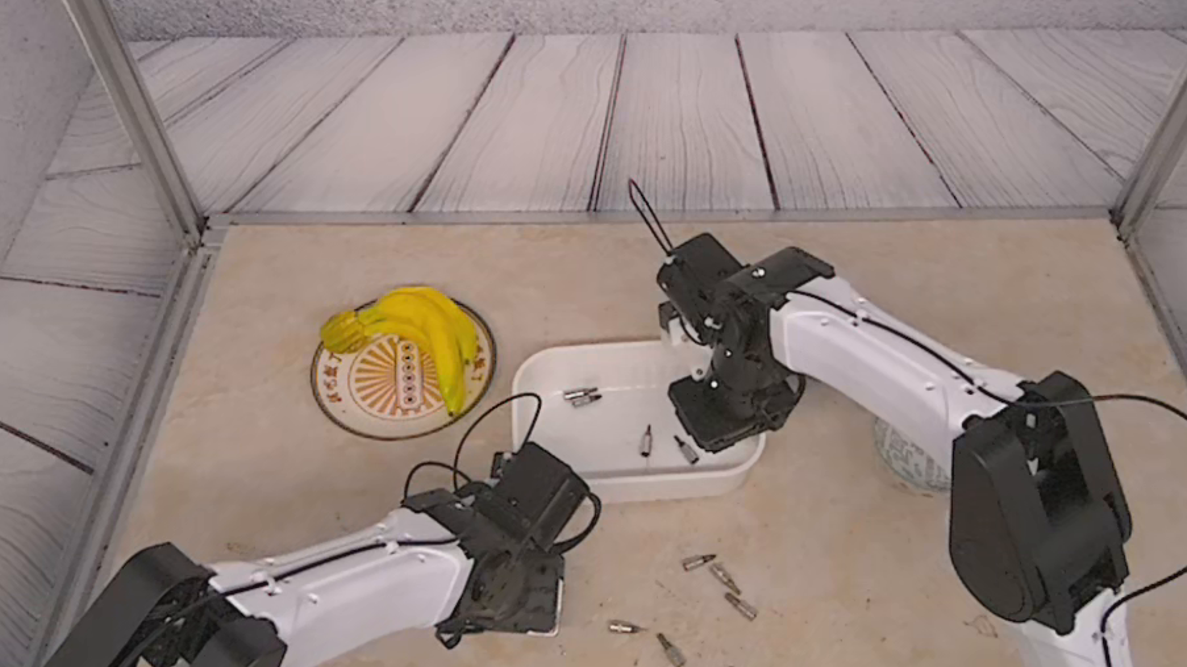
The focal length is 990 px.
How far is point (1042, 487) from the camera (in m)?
0.61
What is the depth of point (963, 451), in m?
0.56
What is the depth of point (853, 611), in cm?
91.1
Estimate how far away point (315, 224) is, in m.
1.24
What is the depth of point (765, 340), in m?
0.72
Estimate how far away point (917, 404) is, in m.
0.61
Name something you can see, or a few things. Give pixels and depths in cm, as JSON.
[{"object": "chrome bit upper pair", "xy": [745, 608], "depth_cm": 90.3}, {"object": "yellow banana bunch", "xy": [449, 336], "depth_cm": 103.3}, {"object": "patterned round plate", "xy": [387, 388], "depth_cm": 106.4}]
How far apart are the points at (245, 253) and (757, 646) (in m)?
0.76
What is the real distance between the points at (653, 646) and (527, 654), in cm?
11.3
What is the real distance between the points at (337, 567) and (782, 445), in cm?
57.5
